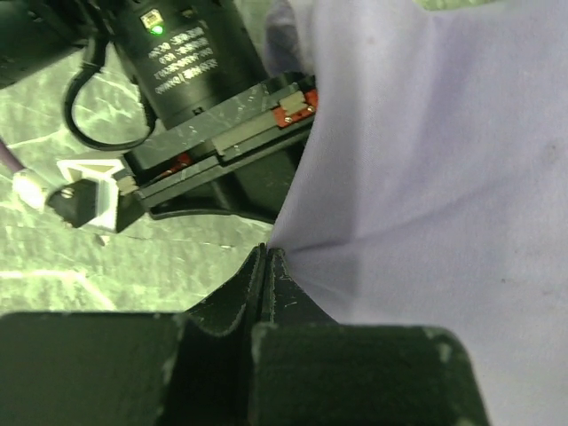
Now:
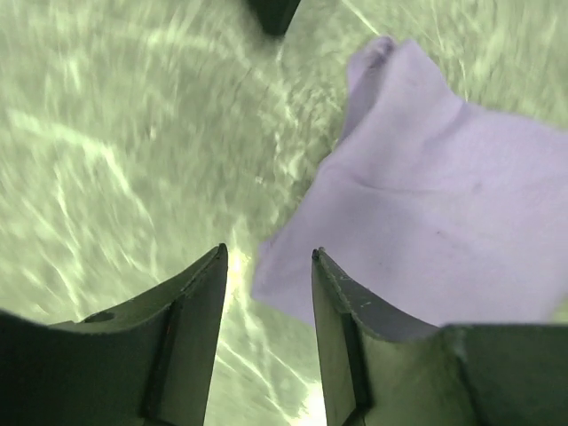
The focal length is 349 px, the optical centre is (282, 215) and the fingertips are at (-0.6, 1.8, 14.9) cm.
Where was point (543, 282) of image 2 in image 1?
out of view
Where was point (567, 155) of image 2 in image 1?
out of view
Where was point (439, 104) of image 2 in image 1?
[423, 46]
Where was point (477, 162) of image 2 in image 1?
[533, 108]
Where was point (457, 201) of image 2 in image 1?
[518, 196]
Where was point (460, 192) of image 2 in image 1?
[518, 175]
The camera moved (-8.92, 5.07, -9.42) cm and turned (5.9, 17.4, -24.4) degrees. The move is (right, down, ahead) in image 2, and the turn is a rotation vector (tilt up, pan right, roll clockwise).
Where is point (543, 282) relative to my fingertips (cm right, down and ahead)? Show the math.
Same point in image 1: out of view, so can't triangulate
Depth ≈ 25.6 cm
Right of the camera ≈ 19.5 cm
Down from the camera ≈ 5.0 cm
Offset = (right, down, depth) - fingertips = (19.5, 5.0, 25.6) - (-0.6, 1.8, 14.9) = (20.1, 3.2, 10.7) cm
Would closing now pinch that exact spot? no
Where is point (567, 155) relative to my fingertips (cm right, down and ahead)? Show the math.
Same point in image 1: out of view, so can't triangulate
Depth ≈ 26.7 cm
Right of the camera ≈ 22.1 cm
Down from the camera ≈ -4.6 cm
Offset = (right, down, depth) - fingertips = (22.1, -4.6, 26.7) - (-0.6, 1.8, 14.9) = (22.7, -6.4, 11.8) cm
Would closing now pinch that exact spot? no
